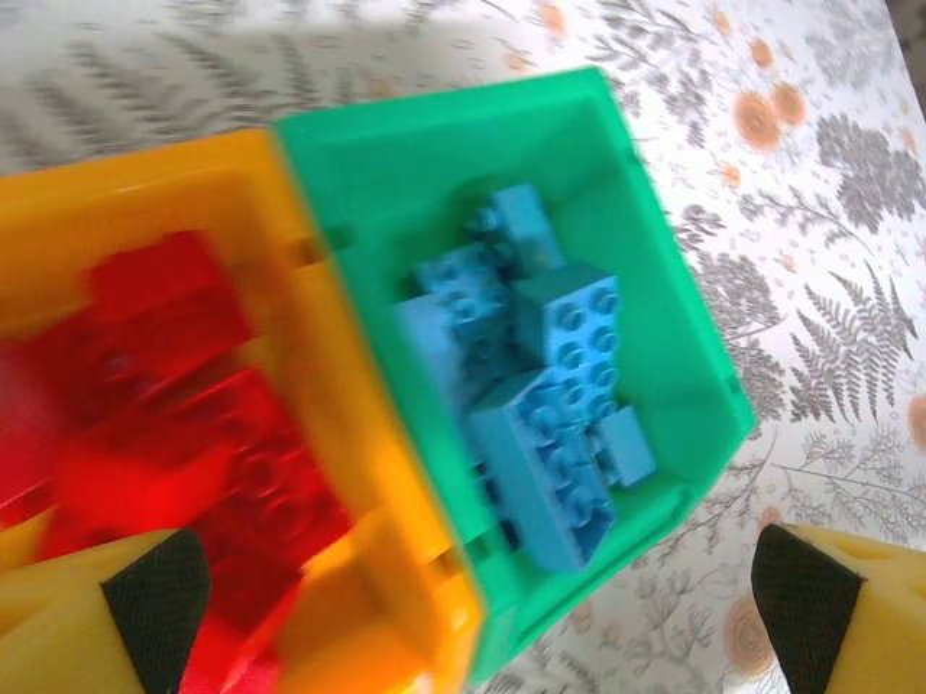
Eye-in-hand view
If the camera swivels sideways, in which direction, left or right, does the blue lego at (x=618, y=444) get centred before it is lost?
Answer:
right
Could the gripper sweep through the whole left half of the photo and hit the blue lego at (x=618, y=444)?
Answer:
no
